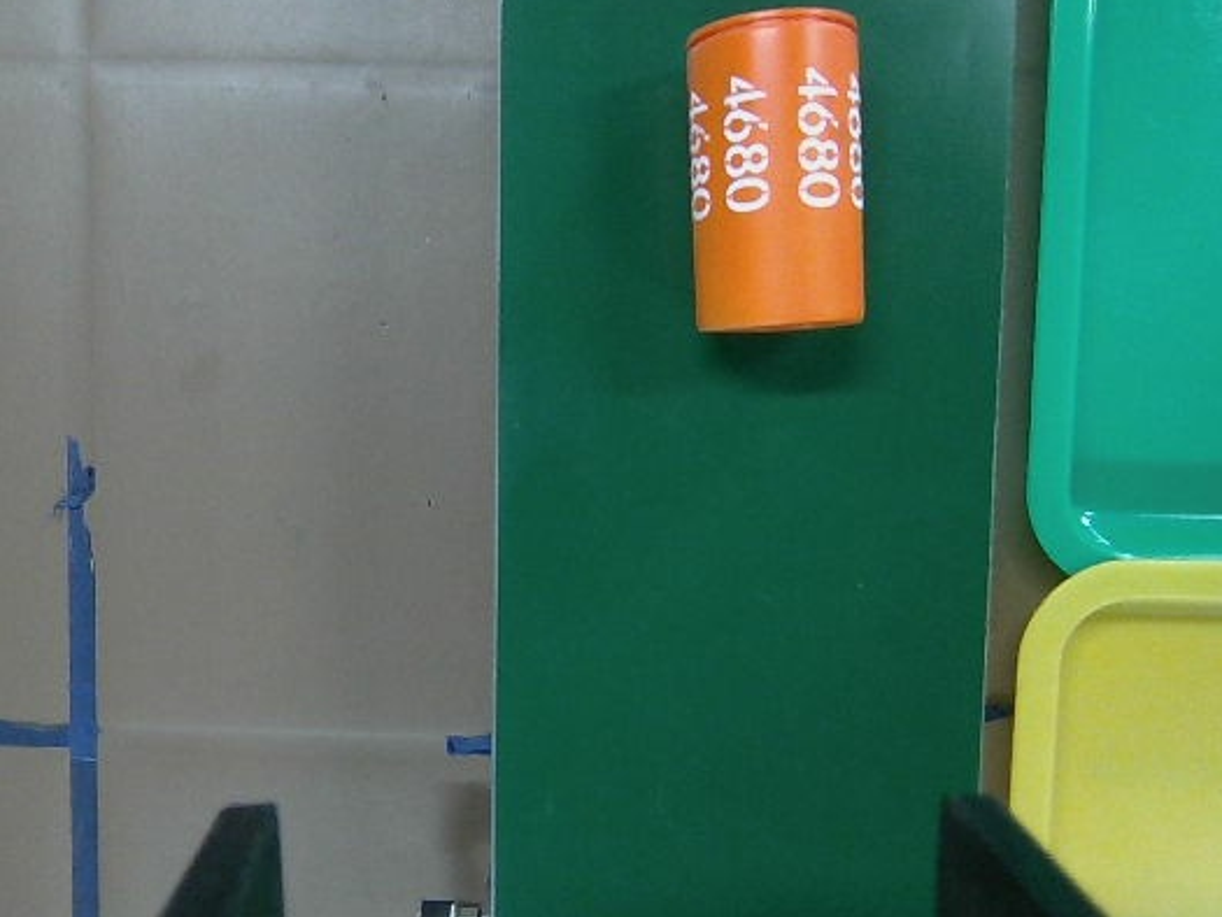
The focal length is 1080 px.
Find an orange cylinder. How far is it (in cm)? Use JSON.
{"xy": [776, 75], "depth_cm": 28.6}
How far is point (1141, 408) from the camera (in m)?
0.386
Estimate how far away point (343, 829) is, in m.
0.408
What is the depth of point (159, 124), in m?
0.390
